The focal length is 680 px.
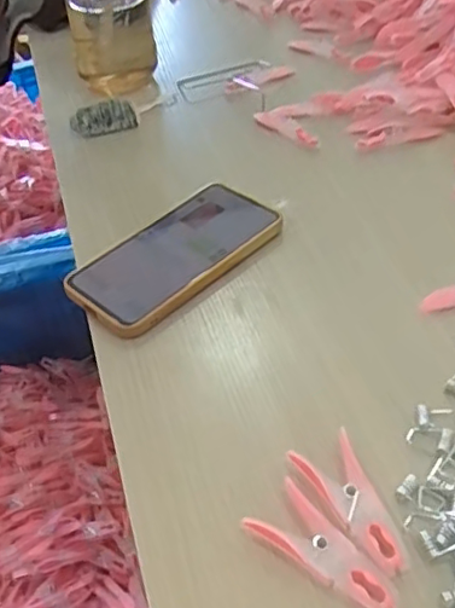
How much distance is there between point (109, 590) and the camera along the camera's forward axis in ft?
2.67

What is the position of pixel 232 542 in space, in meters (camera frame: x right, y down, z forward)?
(0.002, 0.119, 0.336)

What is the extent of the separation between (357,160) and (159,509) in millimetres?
352

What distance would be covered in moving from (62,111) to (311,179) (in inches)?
10.82

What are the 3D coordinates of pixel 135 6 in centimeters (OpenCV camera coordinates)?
(-8.5, -27.3, 63.8)

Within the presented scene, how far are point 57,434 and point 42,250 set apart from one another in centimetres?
27.6

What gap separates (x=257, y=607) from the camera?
1.036 feet

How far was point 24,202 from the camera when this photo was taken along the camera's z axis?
1.15 m

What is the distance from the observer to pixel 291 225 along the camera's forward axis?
512mm

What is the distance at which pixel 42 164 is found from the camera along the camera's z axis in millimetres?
1198

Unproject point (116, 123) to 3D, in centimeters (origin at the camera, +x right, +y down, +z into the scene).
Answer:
(-10.0, -16.2, 61.8)

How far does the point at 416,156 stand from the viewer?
1.897 ft

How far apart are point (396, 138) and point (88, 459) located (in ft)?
1.99

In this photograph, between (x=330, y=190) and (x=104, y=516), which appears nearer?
(x=330, y=190)

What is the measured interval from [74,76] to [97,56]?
5.4 centimetres

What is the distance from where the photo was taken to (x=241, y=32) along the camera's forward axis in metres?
0.84

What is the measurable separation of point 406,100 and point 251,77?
0.497 ft

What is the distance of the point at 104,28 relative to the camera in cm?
64.6

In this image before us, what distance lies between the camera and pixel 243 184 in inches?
21.43

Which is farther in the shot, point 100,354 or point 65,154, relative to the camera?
point 65,154

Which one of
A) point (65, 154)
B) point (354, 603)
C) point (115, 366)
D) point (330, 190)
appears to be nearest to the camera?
point (354, 603)

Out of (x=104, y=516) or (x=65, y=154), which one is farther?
(x=104, y=516)

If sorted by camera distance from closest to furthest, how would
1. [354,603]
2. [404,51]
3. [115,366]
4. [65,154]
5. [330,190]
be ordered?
1. [354,603]
2. [115,366]
3. [330,190]
4. [65,154]
5. [404,51]
